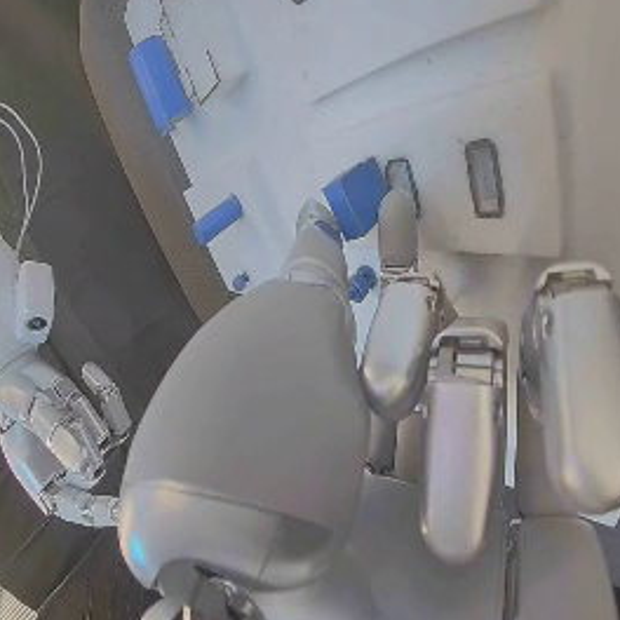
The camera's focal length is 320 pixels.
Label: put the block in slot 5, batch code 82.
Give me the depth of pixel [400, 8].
~84 millimeters
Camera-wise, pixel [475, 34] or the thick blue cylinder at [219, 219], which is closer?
pixel [475, 34]
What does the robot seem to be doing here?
It seems to be picking up or placing a small block with its fingertips.
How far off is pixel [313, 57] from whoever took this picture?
~121 millimeters
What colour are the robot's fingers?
They are a metallic silver-grey.
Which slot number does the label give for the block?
The label says the block goes in slot 5.
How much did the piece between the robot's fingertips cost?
The photo can't tell me what that piece cost.
